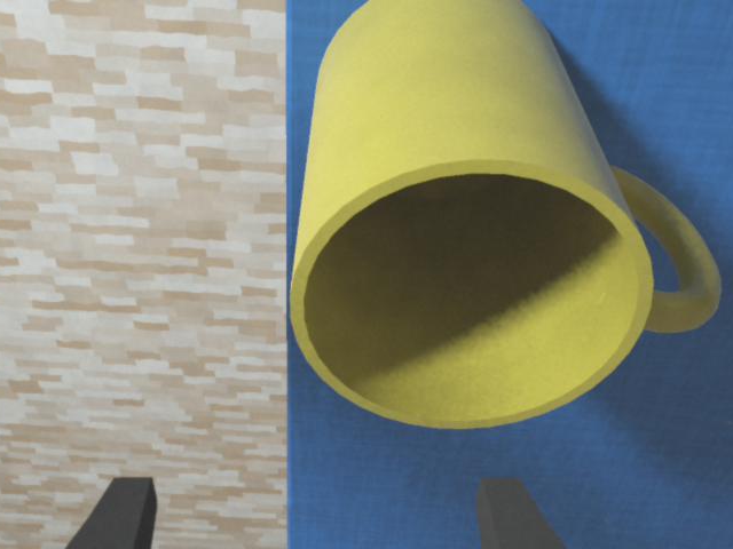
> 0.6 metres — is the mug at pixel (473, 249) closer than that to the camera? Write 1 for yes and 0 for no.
1
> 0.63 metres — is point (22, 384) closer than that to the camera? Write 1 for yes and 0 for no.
0
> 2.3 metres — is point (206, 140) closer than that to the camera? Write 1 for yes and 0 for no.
1
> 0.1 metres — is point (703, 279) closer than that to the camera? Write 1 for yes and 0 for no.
0
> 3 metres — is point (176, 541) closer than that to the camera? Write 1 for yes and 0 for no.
1
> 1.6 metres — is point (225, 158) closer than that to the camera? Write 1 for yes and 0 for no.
1
